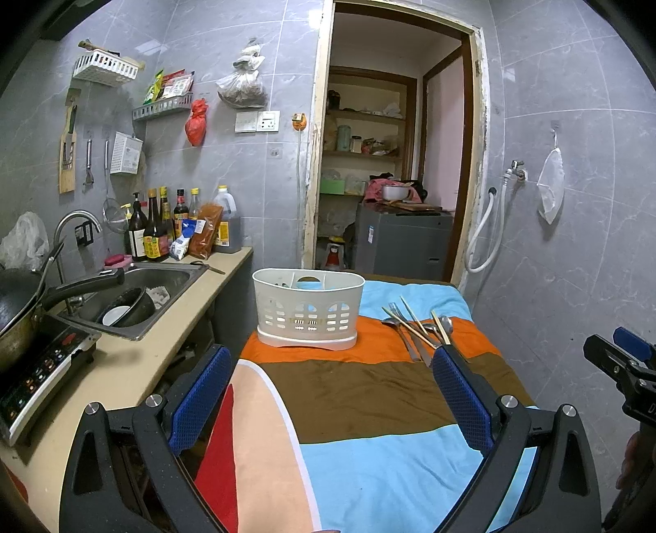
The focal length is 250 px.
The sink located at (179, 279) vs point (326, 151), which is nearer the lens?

The sink located at (179, 279)

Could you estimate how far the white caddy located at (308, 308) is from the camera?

40.4 centimetres

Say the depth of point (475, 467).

20.7 centimetres

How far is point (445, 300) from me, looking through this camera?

63.6 centimetres

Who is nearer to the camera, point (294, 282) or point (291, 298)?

Point (291, 298)

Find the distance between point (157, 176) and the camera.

84.0 centimetres

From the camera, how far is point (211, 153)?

83.3 centimetres

